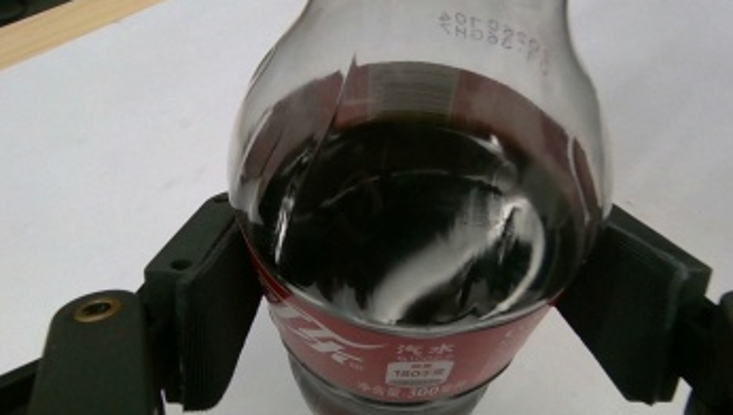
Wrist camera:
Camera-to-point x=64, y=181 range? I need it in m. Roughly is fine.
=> Around 0.27 m
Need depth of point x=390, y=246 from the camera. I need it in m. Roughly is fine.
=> Around 0.06 m
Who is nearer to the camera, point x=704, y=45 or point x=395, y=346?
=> Point x=395, y=346
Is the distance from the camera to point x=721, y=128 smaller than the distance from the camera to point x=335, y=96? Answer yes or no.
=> No
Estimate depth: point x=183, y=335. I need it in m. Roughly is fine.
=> Around 0.07 m
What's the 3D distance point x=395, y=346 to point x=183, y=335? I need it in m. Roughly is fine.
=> Around 0.03 m
